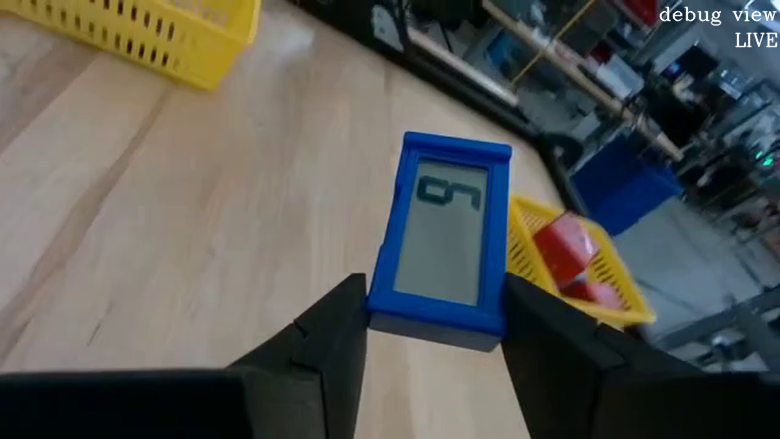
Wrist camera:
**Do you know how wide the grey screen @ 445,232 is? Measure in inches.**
0.8 inches.

